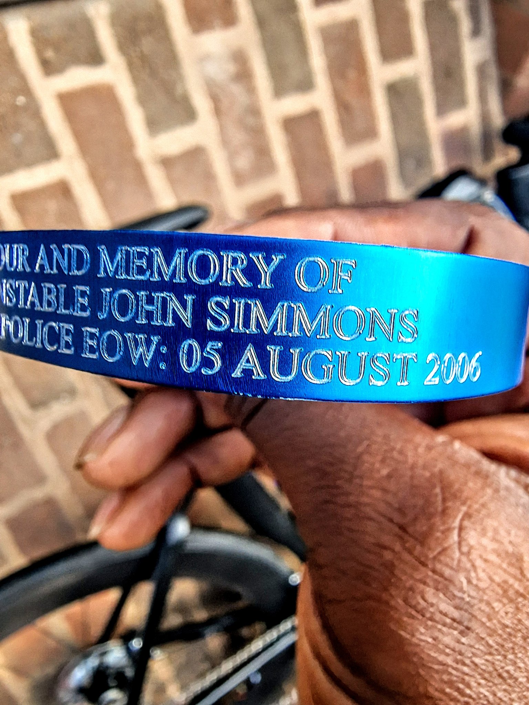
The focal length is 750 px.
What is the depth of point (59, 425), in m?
1.068
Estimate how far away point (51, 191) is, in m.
0.991
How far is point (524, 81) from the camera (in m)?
1.331
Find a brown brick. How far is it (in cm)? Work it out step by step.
Pixel: (109, 152)
Endpoints: (82, 89), (135, 218)
Span in pixels = √((135 - 82)² + (218 - 89)²) = 139 px
True span ≈ 19.0 cm
Depth = focal length · true span / span in pixels = 750 · 19.0 / 139 = 102.5 cm
